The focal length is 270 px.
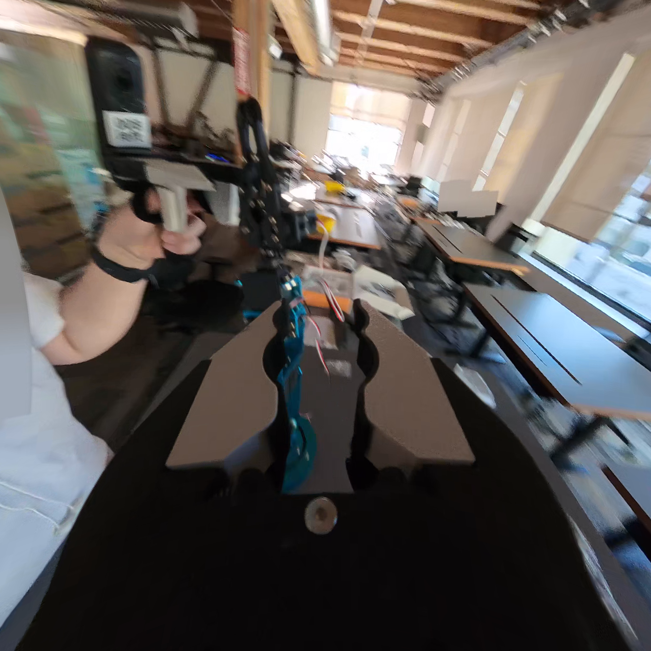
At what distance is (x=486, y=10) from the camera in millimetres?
3705

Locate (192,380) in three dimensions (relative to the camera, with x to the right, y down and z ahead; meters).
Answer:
(-0.042, 0.017, 0.085)

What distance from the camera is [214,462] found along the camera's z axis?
63 millimetres

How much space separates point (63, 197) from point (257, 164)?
3.442m

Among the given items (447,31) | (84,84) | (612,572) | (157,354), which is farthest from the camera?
(447,31)

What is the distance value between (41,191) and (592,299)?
575.1cm

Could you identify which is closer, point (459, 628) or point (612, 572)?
point (459, 628)

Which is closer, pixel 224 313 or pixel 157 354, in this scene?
pixel 224 313

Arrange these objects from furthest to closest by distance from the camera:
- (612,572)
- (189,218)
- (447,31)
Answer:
(447,31) → (612,572) → (189,218)

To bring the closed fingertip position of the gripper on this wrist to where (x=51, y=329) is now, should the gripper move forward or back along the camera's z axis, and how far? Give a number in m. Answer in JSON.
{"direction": "forward", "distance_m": 0.212}

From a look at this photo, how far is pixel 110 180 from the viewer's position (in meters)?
3.018

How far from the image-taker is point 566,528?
0.052m

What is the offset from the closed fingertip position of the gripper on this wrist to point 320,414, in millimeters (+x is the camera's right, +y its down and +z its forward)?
(-7, 187, 378)

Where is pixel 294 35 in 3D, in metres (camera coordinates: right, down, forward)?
(-0.524, -4.897, 4.617)

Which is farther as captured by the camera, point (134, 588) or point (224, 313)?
point (224, 313)

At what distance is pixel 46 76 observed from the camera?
7.257ft

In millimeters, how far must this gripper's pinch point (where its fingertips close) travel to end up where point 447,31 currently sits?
6887

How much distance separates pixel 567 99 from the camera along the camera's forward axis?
152.22 inches

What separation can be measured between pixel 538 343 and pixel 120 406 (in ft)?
8.197

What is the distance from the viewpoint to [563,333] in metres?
1.764

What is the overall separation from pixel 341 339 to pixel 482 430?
1201 mm

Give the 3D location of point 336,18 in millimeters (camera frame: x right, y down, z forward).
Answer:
(194, -5589, 4966)

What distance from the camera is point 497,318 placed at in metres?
1.780

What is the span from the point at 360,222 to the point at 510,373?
80.56 inches

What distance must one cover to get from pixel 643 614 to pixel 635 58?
537.8 cm

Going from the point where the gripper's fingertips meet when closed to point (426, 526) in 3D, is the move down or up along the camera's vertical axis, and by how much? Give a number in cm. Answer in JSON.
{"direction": "down", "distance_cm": 4.9}

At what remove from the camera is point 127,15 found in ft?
13.651
